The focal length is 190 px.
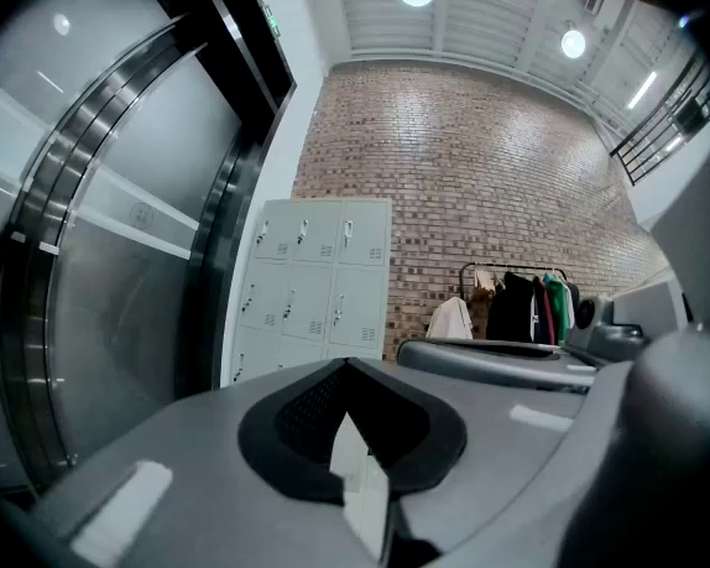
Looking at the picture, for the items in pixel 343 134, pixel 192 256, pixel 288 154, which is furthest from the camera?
pixel 343 134

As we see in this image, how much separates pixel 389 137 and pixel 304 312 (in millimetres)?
1970

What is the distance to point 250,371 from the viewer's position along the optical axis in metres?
1.01

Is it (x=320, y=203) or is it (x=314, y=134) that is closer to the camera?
(x=320, y=203)

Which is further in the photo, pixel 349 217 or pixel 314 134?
pixel 314 134

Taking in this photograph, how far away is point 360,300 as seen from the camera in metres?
1.02

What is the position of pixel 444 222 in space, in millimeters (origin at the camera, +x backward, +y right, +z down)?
(-1474, 773, -520)

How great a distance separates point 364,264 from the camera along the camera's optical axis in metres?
1.05

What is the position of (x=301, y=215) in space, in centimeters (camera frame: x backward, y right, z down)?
(-114.7, -35.2, -44.9)

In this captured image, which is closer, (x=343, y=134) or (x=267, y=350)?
(x=267, y=350)

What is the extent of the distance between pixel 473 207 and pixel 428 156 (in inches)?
27.04

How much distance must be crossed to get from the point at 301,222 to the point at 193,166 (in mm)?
782

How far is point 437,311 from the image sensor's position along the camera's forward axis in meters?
1.20

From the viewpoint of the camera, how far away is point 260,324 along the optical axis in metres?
1.05

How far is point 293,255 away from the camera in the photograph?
1.10 metres

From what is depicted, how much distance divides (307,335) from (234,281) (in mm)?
572

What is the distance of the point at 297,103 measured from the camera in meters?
1.44

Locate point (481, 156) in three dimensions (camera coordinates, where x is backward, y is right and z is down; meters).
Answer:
(-1.548, 1.386, -1.335)

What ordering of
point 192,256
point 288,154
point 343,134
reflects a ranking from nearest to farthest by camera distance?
point 192,256 → point 288,154 → point 343,134

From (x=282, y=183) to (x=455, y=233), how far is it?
158.3 cm

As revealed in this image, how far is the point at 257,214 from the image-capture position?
46.86 inches

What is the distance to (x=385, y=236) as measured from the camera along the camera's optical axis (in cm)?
106.6

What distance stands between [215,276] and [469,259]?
183.5cm
